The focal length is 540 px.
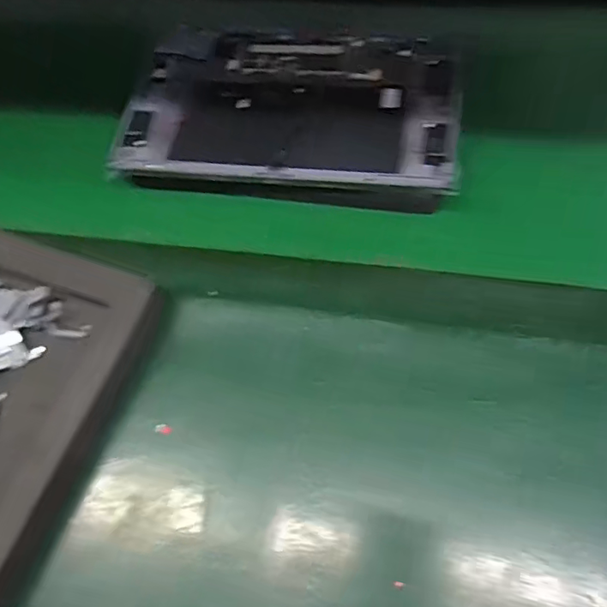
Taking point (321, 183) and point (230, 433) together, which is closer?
point (230, 433)

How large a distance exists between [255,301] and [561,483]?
0.216 metres

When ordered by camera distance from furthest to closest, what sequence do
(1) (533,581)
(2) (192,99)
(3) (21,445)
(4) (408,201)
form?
(2) (192,99) → (4) (408,201) → (3) (21,445) → (1) (533,581)

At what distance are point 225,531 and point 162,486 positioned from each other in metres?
0.047

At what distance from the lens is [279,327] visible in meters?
0.357

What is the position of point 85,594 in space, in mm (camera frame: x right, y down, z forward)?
(-122, 163, 302)

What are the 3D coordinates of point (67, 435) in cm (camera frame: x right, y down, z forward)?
(-13.7, 7.7, 31.3)

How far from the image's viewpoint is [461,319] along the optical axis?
350 mm

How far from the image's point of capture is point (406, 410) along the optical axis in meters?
0.338

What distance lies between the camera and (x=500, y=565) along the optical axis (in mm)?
292

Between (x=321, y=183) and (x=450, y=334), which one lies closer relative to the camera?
(x=450, y=334)

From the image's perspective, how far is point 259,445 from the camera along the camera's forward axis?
329mm

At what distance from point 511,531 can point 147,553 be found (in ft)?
0.673

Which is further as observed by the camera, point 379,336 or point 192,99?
point 192,99

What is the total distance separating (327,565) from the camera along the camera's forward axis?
0.999 feet

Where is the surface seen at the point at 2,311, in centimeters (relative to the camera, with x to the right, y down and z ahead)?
(-20.3, 0.5, 36.4)

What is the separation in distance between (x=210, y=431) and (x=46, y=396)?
0.106m

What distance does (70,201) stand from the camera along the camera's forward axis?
0.759m

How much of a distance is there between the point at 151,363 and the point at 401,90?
28.2cm

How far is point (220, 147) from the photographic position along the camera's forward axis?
1.377 ft

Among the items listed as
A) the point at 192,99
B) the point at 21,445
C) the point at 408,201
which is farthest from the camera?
the point at 192,99

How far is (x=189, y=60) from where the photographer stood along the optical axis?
45.4cm

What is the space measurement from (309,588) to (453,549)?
3.29 inches
